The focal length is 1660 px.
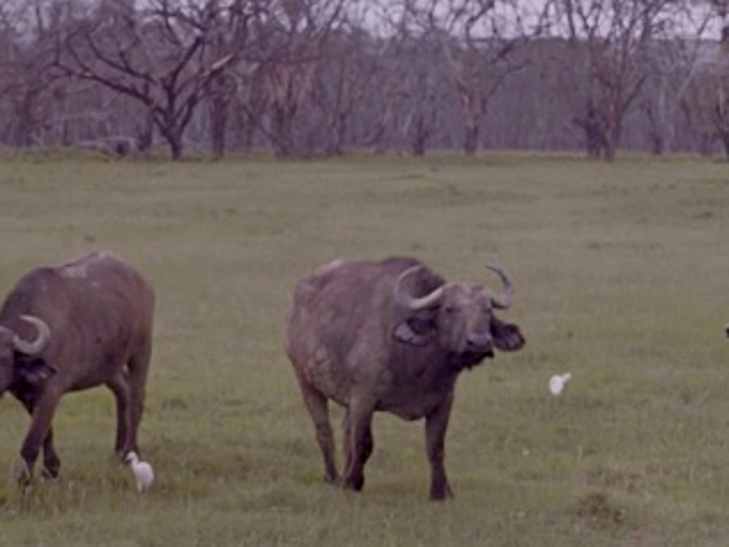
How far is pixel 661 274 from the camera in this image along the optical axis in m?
22.4

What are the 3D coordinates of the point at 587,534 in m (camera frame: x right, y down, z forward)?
(1.24, 1.46, 9.26)

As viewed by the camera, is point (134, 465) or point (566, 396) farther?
point (566, 396)

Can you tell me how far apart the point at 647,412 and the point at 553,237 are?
14573mm

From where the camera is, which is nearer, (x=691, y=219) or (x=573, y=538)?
(x=573, y=538)

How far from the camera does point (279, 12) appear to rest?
61.1m

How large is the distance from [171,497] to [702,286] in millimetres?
12416

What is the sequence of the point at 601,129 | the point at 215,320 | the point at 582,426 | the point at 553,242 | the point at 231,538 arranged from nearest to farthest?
the point at 231,538 < the point at 582,426 < the point at 215,320 < the point at 553,242 < the point at 601,129

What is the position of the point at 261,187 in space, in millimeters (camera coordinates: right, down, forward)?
(-2352, -1969, 38102)

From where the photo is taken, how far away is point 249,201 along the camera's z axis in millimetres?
33915

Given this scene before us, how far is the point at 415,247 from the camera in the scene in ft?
81.9

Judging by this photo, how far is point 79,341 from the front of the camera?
10472 mm

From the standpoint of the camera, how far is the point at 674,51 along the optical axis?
74.1 meters

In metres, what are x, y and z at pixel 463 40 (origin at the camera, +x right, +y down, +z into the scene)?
(4.29, -10.15, 71.89)

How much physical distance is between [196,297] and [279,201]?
1442 centimetres

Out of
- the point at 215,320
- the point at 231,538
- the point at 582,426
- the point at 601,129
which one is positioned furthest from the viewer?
the point at 601,129

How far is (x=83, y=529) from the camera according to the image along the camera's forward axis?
29.7ft

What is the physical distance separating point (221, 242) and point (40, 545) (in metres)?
17.6

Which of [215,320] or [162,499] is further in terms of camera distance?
[215,320]

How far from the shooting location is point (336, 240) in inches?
1040

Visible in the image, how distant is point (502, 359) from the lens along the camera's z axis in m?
15.3

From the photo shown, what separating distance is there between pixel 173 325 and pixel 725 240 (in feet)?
41.0

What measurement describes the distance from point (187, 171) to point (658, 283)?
2355 centimetres
